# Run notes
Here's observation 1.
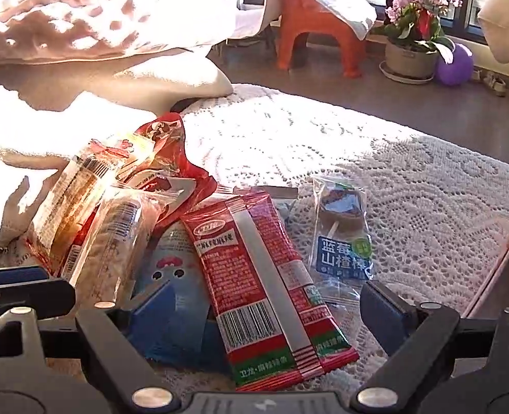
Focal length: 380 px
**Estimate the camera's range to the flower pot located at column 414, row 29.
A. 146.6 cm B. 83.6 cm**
A

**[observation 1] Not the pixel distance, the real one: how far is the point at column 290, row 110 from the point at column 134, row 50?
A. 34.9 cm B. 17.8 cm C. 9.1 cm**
B

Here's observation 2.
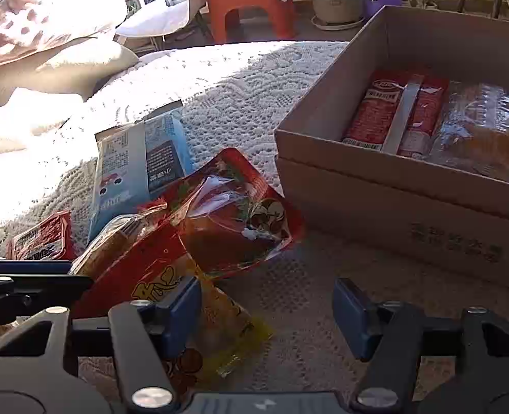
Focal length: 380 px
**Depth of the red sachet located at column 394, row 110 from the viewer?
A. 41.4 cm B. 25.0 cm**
B

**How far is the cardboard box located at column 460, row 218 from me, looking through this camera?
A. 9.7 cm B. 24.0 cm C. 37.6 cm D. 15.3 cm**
D

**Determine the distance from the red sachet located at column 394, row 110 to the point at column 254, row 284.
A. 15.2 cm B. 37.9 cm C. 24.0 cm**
A

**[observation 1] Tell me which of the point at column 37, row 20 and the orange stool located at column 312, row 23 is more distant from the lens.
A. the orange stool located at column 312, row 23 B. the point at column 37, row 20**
A

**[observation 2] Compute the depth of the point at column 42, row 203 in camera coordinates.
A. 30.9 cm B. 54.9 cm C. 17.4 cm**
A

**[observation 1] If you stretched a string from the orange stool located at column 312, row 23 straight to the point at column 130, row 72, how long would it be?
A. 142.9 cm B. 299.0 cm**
A

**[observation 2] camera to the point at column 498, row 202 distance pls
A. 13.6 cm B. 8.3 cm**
A

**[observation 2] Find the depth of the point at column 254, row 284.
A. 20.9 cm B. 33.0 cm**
A

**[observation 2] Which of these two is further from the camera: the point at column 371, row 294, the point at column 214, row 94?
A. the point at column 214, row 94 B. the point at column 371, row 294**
A

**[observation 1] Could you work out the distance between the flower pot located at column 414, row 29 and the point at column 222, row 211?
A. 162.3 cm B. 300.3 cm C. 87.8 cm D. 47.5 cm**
A

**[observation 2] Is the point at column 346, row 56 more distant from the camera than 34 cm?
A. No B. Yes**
A

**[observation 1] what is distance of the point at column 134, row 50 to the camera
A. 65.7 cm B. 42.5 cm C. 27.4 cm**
C

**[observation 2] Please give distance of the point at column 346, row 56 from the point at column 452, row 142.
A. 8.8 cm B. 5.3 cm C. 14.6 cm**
A

